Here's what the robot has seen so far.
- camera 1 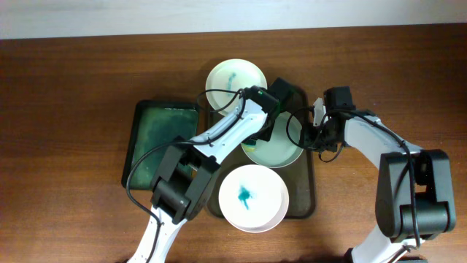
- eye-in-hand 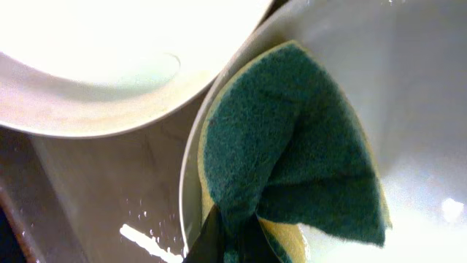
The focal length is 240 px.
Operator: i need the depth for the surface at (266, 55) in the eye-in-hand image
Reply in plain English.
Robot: Measured from the camera, the surface at (266, 55) in the eye-in-hand image is 0.091 m away.
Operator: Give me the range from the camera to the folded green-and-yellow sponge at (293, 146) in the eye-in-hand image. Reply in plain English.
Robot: The range from the camera to the folded green-and-yellow sponge at (293, 146) in the eye-in-hand image is 0.098 m.
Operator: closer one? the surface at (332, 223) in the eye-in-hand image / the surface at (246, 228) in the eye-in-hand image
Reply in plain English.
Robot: Between the surface at (332, 223) in the eye-in-hand image and the surface at (246, 228) in the eye-in-hand image, the one that comes first in depth is the surface at (246, 228) in the eye-in-hand image.
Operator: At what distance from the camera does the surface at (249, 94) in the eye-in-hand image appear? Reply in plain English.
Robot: Measured from the camera, the surface at (249, 94) in the eye-in-hand image is 0.092 m away.
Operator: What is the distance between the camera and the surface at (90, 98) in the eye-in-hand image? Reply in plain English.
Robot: From where the picture was taken, the surface at (90, 98) in the eye-in-hand image is about 0.120 m away.
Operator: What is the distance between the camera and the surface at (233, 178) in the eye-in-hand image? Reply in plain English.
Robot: Looking through the camera, the surface at (233, 178) in the eye-in-hand image is about 0.087 m away.
